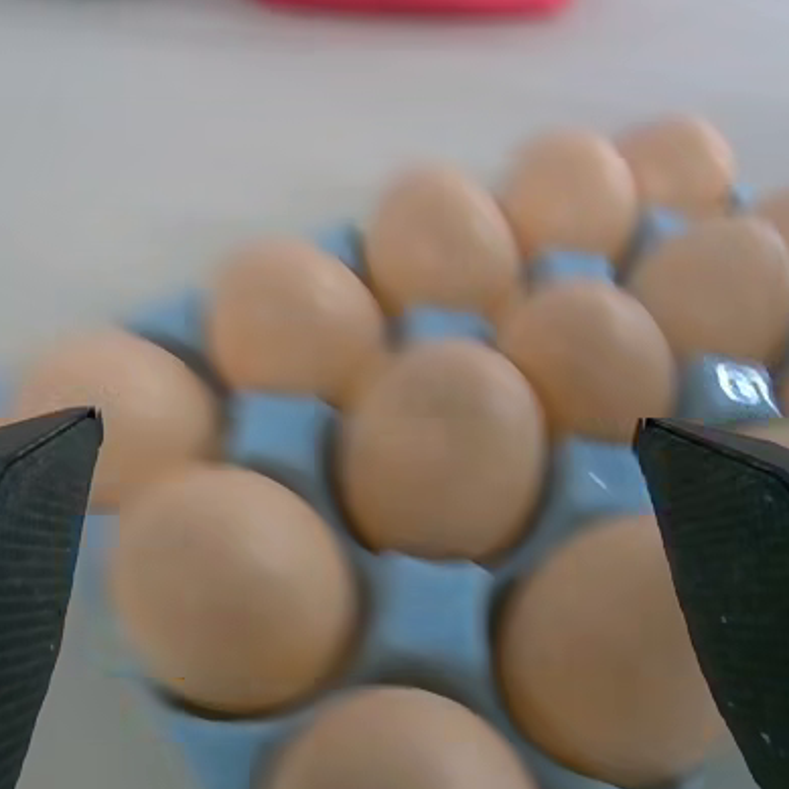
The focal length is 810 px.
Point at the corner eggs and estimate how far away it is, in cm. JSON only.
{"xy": [228, 585], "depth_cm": 11.5}
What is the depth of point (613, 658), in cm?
11.0
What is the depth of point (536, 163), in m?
0.215
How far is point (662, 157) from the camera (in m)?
0.235
